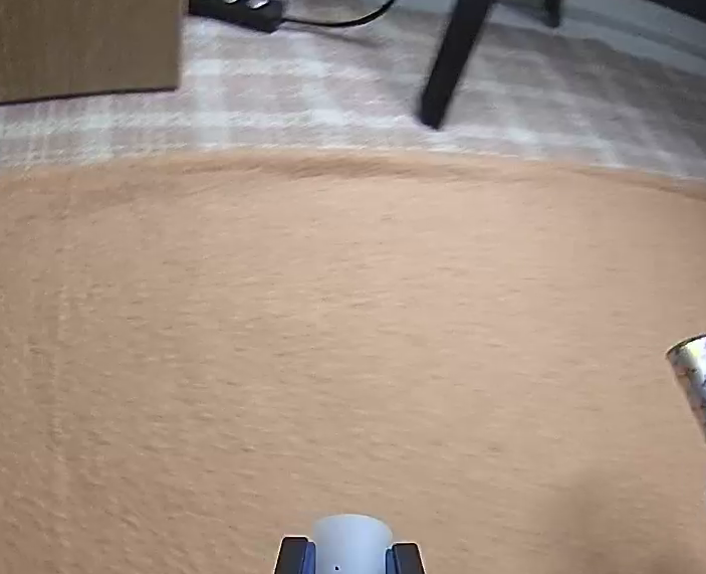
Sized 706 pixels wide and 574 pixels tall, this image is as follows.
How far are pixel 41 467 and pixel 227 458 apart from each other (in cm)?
5.3

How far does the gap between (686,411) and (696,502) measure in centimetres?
3.6

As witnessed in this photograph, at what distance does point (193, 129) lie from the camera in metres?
0.244

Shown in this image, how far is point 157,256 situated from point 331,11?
0.645ft

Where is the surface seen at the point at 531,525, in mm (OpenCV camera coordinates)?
(53, 69, 168)

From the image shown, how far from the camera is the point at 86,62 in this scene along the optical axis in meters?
0.236

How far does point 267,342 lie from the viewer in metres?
0.187

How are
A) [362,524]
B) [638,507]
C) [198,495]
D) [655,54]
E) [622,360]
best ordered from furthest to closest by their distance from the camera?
[655,54]
[622,360]
[638,507]
[198,495]
[362,524]

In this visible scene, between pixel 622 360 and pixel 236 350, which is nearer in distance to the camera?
pixel 236 350

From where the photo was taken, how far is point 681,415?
205 mm

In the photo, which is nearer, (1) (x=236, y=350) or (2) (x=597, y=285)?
(1) (x=236, y=350)

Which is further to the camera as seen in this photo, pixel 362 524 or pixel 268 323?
pixel 268 323

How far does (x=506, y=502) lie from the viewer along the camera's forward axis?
0.171 metres

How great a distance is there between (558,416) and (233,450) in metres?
0.105

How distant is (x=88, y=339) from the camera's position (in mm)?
174

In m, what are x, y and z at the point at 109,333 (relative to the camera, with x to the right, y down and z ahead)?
(-0.073, 0.012, 0.177)

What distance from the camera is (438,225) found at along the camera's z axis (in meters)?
0.233

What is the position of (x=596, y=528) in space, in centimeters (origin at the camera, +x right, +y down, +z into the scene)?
(7.6, 7.2, 17.1)

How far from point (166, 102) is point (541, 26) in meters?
0.263

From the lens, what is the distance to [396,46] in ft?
1.037

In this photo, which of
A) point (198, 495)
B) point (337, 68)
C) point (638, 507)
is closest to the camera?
point (198, 495)

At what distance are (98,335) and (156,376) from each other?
23 mm

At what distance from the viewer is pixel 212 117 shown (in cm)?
25.1
